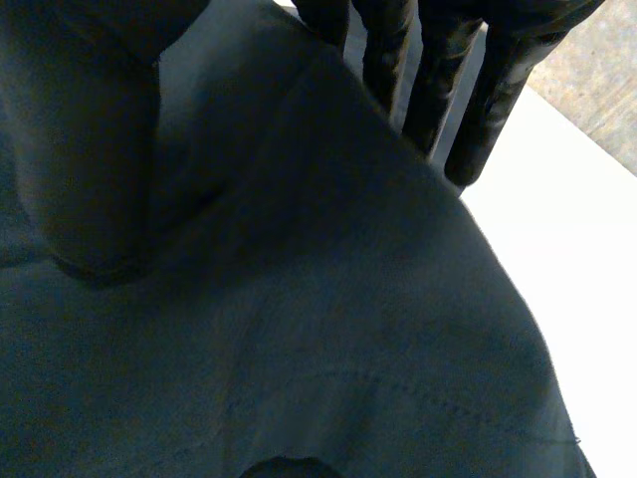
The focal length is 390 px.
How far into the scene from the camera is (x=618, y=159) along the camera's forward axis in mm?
584

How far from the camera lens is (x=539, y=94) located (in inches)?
25.59

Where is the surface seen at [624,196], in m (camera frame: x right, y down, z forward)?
(0.381, -0.048, 0.478)

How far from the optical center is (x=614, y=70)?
0.57 m

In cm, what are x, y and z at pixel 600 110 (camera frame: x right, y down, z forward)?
(43.5, -19.1, 59.1)

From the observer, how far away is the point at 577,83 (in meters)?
0.61

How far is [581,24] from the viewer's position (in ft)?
1.93

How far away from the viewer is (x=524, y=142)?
1.453ft

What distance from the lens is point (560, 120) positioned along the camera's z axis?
0.58 meters

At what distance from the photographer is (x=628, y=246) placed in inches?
14.77

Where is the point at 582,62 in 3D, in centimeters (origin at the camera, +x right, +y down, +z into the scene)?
(41.1, -26.7, 59.6)

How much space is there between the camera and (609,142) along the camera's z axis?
590mm
